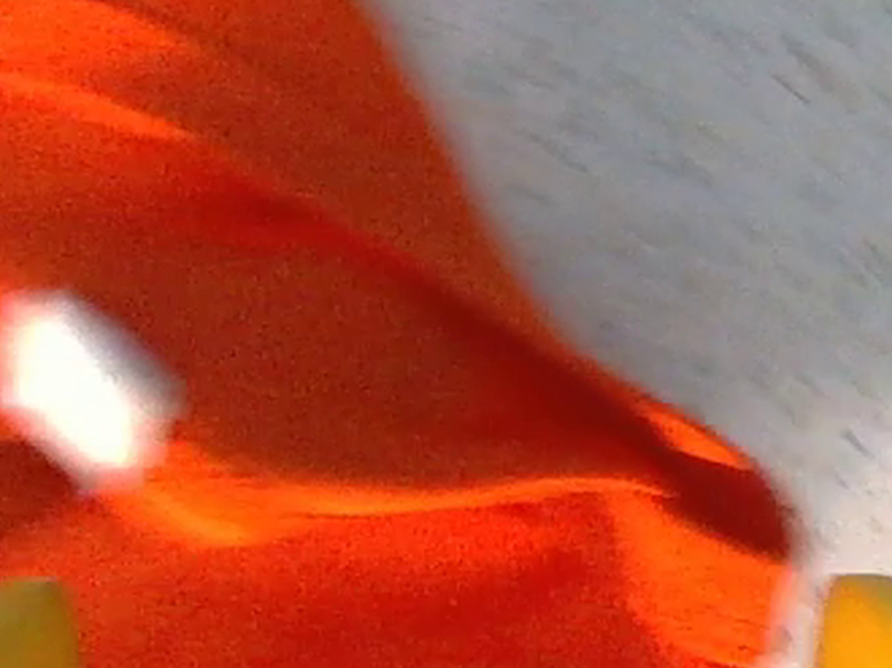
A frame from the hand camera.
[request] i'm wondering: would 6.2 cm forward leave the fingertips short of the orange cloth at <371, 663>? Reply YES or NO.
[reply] NO
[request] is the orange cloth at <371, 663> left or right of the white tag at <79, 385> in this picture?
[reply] right
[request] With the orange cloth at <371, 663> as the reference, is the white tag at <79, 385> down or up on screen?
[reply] up
